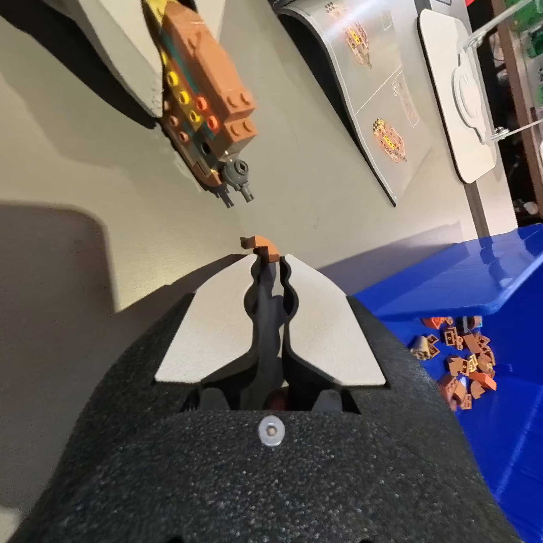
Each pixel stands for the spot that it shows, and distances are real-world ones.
Euclidean point (201, 352)–point (527, 355) ... 40.3cm
farther-by point (527, 355) vs point (240, 309) ... 19.2cm
point (351, 34) depth from viewpoint ... 18.8cm
point (144, 188) camera range ... 12.0cm
